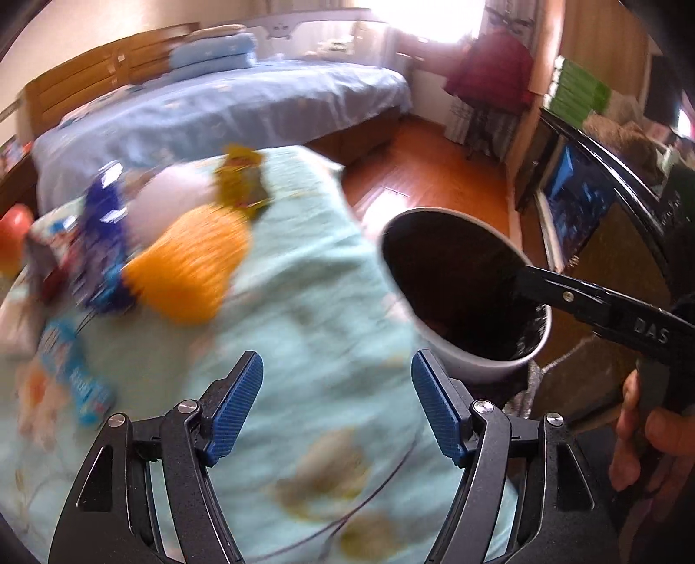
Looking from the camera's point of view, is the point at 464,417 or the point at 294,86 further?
the point at 294,86

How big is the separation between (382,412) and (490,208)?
146.2 centimetres

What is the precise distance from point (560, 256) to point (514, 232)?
0.497 metres

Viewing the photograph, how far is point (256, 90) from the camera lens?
0.537 metres

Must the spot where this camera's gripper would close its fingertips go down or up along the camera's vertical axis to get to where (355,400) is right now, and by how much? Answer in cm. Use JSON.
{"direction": "down", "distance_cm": 2.7}

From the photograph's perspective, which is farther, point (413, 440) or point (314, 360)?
point (314, 360)

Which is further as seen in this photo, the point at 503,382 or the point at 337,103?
the point at 337,103

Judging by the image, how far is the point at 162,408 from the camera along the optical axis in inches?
4.70

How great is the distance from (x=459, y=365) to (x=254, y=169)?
22.9 cm

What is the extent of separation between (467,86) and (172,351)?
2.237 meters

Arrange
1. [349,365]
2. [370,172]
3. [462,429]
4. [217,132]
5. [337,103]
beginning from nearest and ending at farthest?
1. [462,429]
2. [349,365]
3. [217,132]
4. [337,103]
5. [370,172]

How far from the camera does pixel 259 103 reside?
0.539m

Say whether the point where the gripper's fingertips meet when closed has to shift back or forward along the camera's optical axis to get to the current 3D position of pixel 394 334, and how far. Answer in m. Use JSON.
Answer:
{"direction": "forward", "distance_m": 0.029}

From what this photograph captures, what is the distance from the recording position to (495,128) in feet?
5.349

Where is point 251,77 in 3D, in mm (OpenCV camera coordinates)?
(-234, -589, 562)

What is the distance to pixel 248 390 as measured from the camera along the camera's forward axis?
0.326 feet

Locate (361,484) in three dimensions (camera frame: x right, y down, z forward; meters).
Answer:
(0.013, 0.098, 0.105)

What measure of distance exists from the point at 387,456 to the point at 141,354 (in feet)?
0.522

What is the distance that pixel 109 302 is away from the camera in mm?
129

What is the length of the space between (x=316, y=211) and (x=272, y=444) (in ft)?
0.623

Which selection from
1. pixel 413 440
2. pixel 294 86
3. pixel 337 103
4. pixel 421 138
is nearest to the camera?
pixel 413 440

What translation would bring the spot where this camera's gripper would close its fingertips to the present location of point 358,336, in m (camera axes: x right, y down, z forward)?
(0.014, -0.004, 0.028)

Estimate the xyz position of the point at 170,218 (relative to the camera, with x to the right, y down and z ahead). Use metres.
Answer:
(-0.118, -0.049, 0.164)

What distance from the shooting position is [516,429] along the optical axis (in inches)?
2.47

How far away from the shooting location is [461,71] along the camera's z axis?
4.393 feet

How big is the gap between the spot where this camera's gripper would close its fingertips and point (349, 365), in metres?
0.021

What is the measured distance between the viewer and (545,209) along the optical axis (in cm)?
70.3
